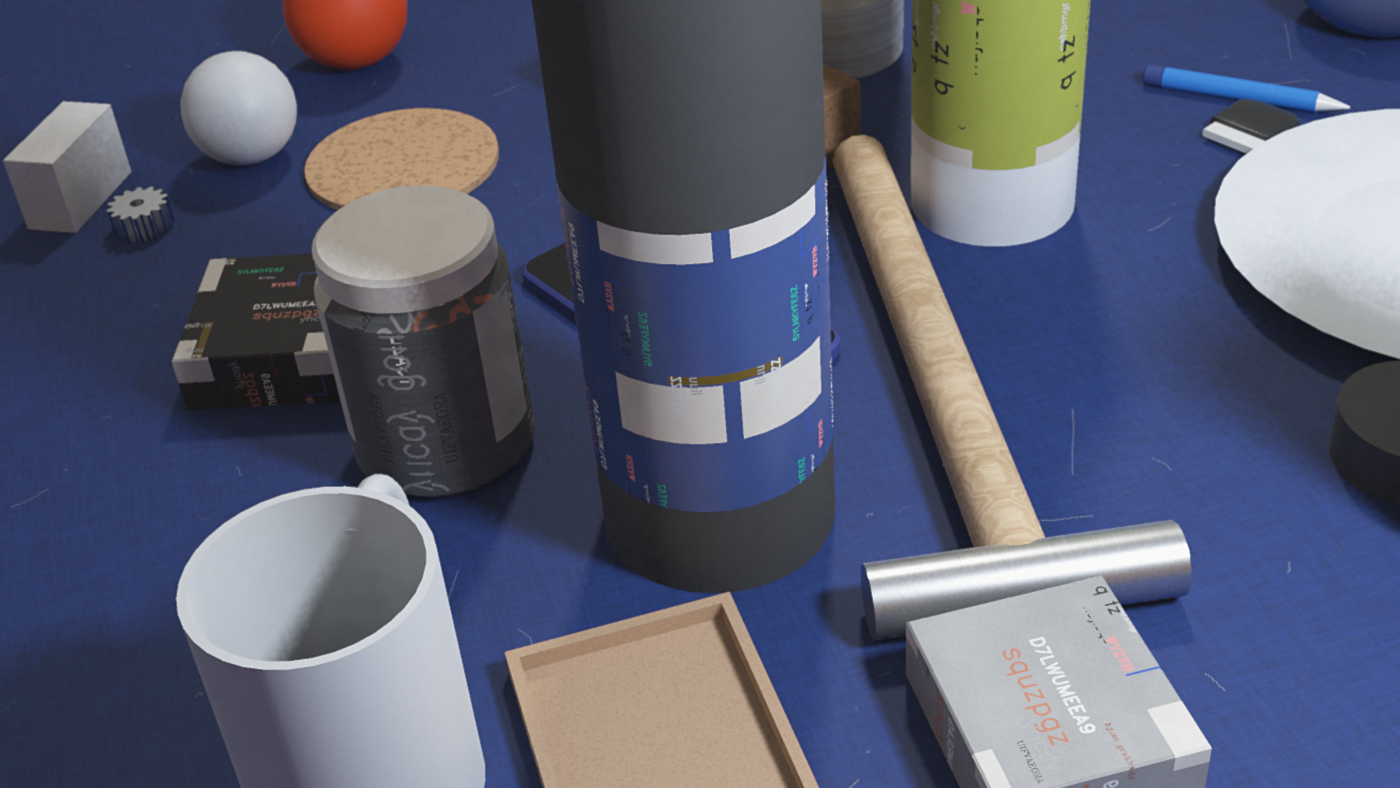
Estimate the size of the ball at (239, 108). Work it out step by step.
Physical size ~ 5.5 cm
Opposite edges: (181, 108), (296, 108)
Size in pixels = 296 - 181 = 115 px
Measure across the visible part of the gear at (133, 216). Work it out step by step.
Physical size ~ 2.8 cm
Opposite edges: (111, 224), (169, 206)
Size in pixels = sqrt((169 - 111)**2 + (224 - 206)**2) = 61 px
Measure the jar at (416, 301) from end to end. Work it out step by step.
Physical size ~ 11.9 cm
Opposite edges: (388, 189), (464, 491)
Size in pixels = sqrt((464 - 388)**2 + (491 - 189)**2) = 311 px
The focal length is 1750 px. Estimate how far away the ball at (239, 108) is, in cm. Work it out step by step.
Distance = focal length * physical size / size in pixels = 1750 * 5.5 / 115 = 83.7 cm
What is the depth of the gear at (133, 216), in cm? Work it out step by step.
Distance = focal length * physical size / size in pixels = 1750 * 2.8 / 61 = 80.3 cm
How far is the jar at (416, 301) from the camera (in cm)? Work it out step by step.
Distance = focal length * physical size / size in pixels = 1750 * 11.9 / 311 = 67.0 cm
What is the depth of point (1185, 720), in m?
0.54
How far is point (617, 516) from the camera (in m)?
0.64
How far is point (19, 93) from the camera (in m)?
0.98
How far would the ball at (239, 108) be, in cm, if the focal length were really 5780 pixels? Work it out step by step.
Distance = focal length * physical size / size in pixels = 5780 * 5.5 / 115 = 276.4 cm
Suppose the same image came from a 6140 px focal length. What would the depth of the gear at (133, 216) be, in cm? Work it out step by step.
Distance = focal length * physical size / size in pixels = 6140 * 2.8 / 61 = 281.8 cm
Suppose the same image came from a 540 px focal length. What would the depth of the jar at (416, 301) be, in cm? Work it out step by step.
Distance = focal length * physical size / size in pixels = 540 * 11.9 / 311 = 20.7 cm
